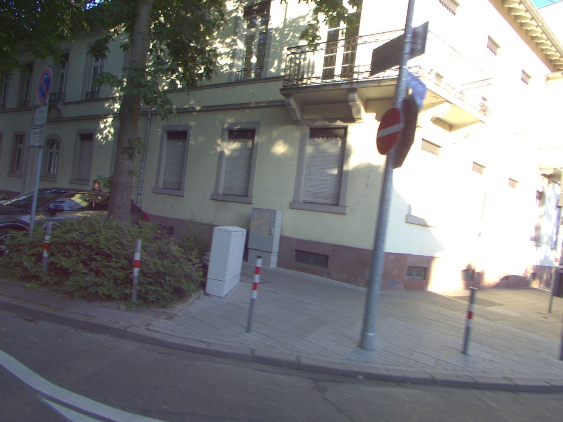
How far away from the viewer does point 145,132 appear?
12.2m

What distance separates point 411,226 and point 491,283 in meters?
5.12

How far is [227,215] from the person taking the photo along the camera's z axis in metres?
10.2

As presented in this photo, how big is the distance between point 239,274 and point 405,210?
4308 millimetres

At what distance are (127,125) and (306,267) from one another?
5.13 meters

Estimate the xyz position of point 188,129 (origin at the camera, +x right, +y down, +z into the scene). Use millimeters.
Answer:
(-3012, -2555, 11242)

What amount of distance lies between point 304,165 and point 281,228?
1687 millimetres

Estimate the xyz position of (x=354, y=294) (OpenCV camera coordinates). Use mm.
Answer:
(1534, 1689, 7335)

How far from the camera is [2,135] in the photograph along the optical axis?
18.2 meters

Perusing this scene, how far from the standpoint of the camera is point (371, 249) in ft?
26.4

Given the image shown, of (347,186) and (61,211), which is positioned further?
(347,186)

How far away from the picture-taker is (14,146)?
57.7 feet

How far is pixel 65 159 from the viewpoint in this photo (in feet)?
48.7

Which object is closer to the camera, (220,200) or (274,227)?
(274,227)

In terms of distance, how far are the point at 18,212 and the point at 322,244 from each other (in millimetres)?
6427

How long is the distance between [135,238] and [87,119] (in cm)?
1111

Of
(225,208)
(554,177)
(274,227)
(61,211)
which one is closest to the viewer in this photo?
(61,211)

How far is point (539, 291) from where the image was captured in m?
13.2

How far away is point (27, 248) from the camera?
17.0 feet

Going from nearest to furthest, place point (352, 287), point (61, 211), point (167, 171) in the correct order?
point (61, 211) → point (352, 287) → point (167, 171)

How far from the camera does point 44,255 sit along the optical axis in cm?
501

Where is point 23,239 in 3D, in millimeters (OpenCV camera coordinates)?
(-4242, 445, 5557)

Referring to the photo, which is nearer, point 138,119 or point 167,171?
point 138,119
